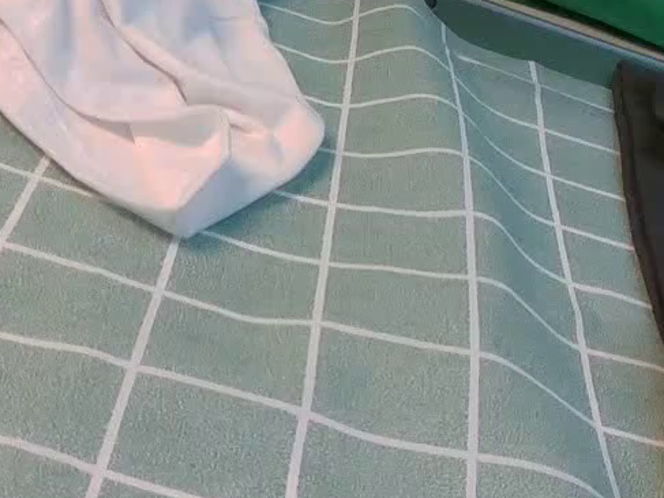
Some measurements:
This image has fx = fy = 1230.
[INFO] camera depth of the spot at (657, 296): 17.5 in
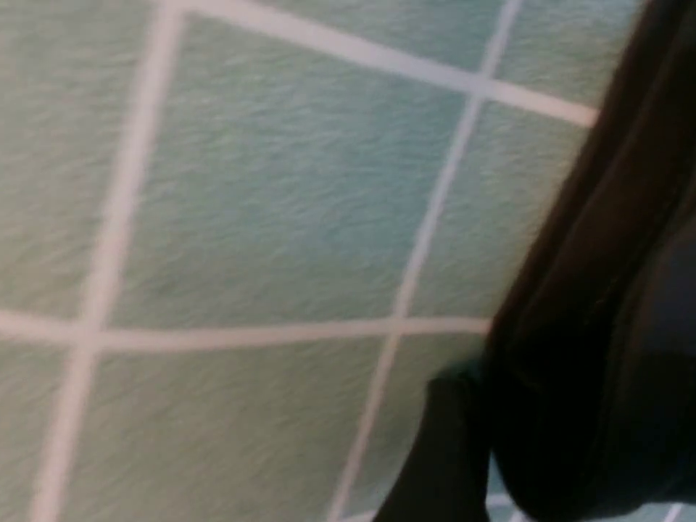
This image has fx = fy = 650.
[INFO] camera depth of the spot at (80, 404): 3.7 in
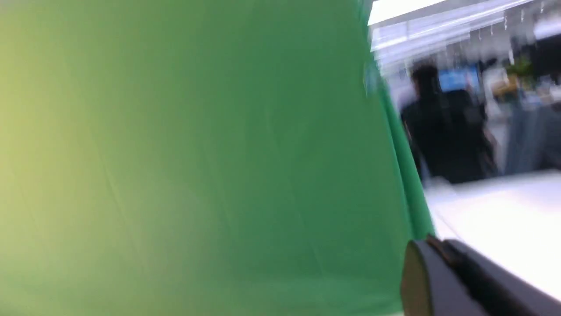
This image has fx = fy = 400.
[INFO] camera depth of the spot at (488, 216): 43.1 in
